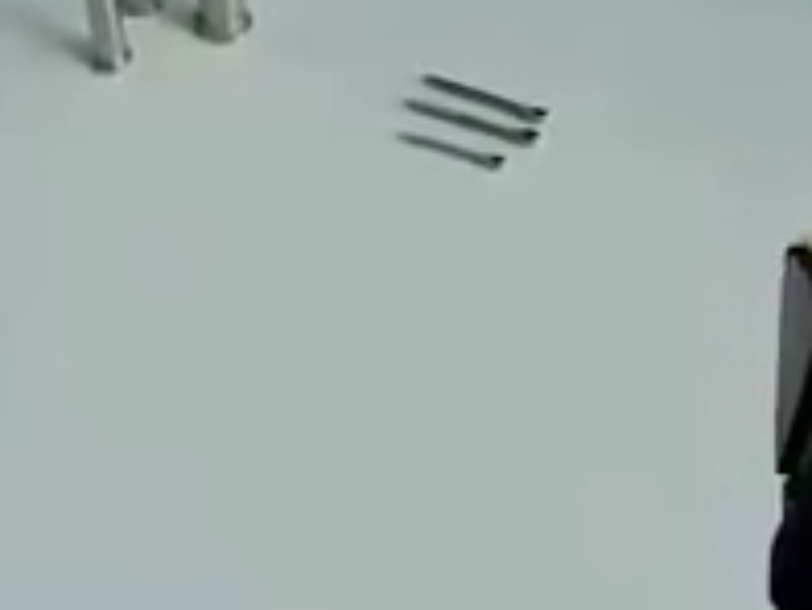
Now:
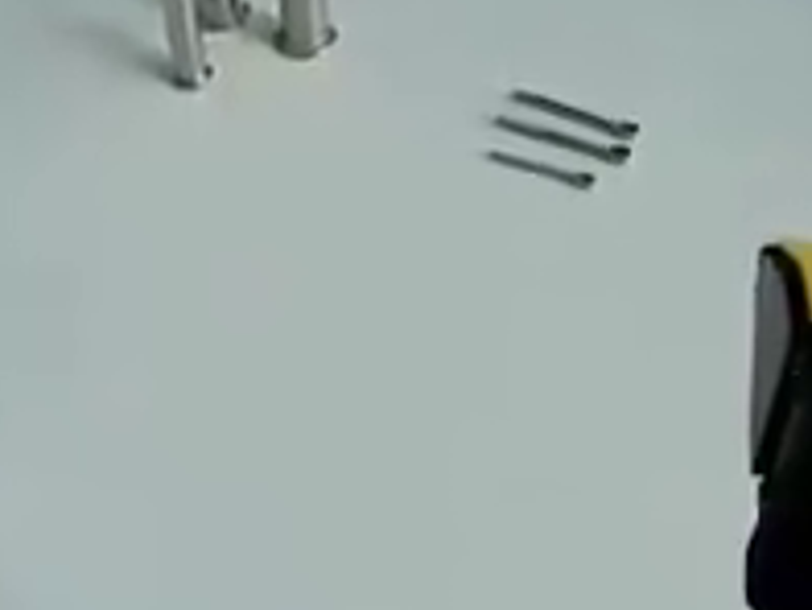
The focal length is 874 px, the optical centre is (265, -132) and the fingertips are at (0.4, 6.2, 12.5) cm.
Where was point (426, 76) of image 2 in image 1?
[342, 61]
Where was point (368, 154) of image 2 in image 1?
[285, 136]
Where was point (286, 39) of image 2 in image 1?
[204, 23]
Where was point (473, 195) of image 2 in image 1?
[389, 180]
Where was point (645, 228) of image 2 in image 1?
[559, 215]
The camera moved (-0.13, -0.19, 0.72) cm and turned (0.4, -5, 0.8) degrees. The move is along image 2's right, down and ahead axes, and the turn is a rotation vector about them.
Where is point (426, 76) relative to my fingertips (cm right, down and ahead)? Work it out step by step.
Match in image 1: (342, 61)
Lens distortion: small
Without the rotation = (342, 61) rotated by (-0.4, 5, -0.8) degrees = (423, 68)
Parallax in y = 68 − 76 = -8 px, too small to triangulate
Depth ≈ 34.5 cm
Right of the camera ≈ 6.6 cm
Down from the camera ≈ 8.5 cm
Offset = (right, down, depth) − fingertips = (6.6, 8.5, 34.5) − (0.4, 6.2, 12.5) = (6.2, 2.3, 22.0) cm
Between the fingers? no
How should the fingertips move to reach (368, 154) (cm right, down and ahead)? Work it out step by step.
Match in image 1: (285, 136)
Lens distortion: too large to triangulate
Depth ≈ 30.4 cm
Right of the camera ≈ 3.8 cm
Down from the camera ≈ 10.4 cm
Offset = (right, down, depth) − fingertips = (3.8, 10.4, 30.4) − (0.4, 6.2, 12.5) = (3.4, 4.2, 17.9) cm
Between the fingers? no
